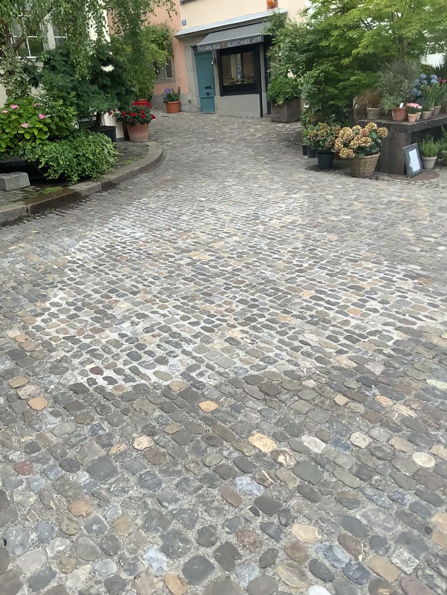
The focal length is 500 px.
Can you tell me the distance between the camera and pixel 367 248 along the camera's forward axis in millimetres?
4617

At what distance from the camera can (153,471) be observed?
2087 millimetres

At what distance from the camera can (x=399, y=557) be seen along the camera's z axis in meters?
1.69

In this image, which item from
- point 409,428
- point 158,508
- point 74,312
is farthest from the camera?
point 74,312

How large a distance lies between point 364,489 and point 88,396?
1428 millimetres

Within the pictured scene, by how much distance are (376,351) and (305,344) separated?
0.41 meters

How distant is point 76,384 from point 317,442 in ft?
4.33

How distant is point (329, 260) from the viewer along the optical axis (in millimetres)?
4356

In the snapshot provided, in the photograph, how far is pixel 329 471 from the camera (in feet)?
6.77

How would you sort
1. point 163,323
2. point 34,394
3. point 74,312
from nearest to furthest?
point 34,394 → point 163,323 → point 74,312

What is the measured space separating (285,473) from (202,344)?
3.83 feet

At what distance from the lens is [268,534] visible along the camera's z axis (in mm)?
1790

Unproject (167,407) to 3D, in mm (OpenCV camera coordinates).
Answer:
(-277, 551, 2491)

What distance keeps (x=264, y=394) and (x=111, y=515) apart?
995mm

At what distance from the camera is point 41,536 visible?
1.80 m

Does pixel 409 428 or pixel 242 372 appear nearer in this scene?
pixel 409 428

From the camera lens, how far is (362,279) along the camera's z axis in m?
3.93

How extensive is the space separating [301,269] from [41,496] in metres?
2.79

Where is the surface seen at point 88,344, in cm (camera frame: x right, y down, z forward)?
(-84, 30, 312)

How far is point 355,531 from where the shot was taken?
179 centimetres

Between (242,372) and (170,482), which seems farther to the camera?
(242,372)

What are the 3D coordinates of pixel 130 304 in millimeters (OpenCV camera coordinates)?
(-682, 55, 3654)

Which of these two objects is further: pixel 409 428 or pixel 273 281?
pixel 273 281
